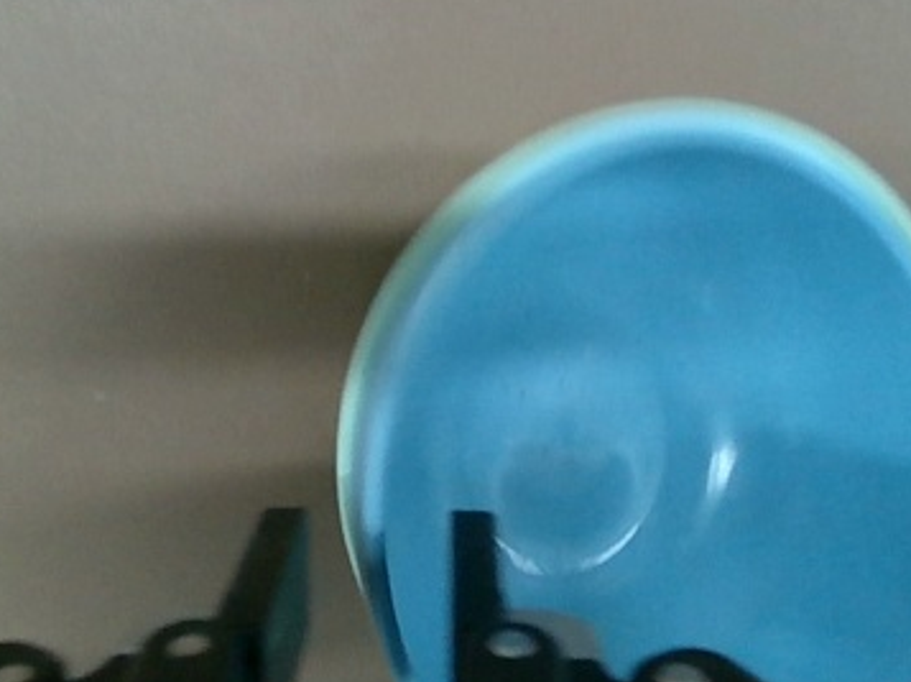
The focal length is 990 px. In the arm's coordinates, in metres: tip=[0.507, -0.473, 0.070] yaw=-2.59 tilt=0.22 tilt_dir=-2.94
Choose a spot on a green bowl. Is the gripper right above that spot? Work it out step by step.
Green bowl: pixel (363, 430)
Where the gripper would land: (377, 571)
Error right in the picture ≈ 0.000 m
Error up in the picture ≈ 0.020 m
Picture right, in the arm's axes = (cos(yaw), sin(yaw)) = (cos(-2.59), sin(-2.59)) = (-0.852, -0.524)
Picture up, in the arm's axes = (-sin(yaw), cos(yaw)) = (0.524, -0.852)
Move = error right · picture right + error up · picture up = 0.000 · (-0.852, -0.524) + 0.020 · (0.524, -0.852) = (0.010, -0.017) m
Target = tip + move = (0.507, -0.473) + (0.010, -0.017) = (0.517, -0.490) m
Distance to move = √(0.010² + (-0.017)²) = 0.01972 m
Lined up (within 0.02 m)? 0.01972 < 0.02, so yes
